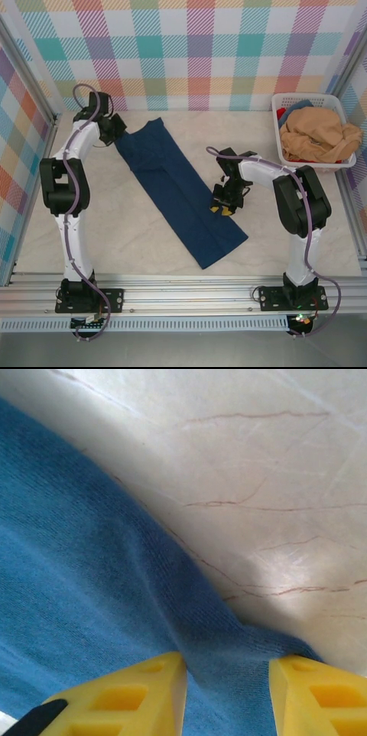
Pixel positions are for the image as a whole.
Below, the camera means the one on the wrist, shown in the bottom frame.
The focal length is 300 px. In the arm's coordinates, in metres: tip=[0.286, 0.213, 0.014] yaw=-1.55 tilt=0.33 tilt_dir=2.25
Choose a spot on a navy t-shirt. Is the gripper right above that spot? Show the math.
Navy t-shirt: at (81, 575)
Going straight down, the gripper lands at: (227, 666)
Error right in the image ≈ -0.037 m
Error up in the image ≈ 0.034 m
Image right, in the arm's axes = (cos(yaw), sin(yaw)) = (cos(-1.55), sin(-1.55)) = (0.021, -1.000)
Image up, in the arm's axes = (-sin(yaw), cos(yaw)) = (1.000, 0.021)
Move = error right × image right + error up × image up = -0.037 × (0.021, -1.000) + 0.034 × (1.000, 0.021) = (0.033, 0.038) m
Goal = tip + move = (0.286, 0.213) + (0.033, 0.038) = (0.319, 0.251) m
Distance to move = √(0.033² + 0.038²) = 0.050 m
Lined up (within 0.02 m)? 0.050 ≥ 0.02, so no
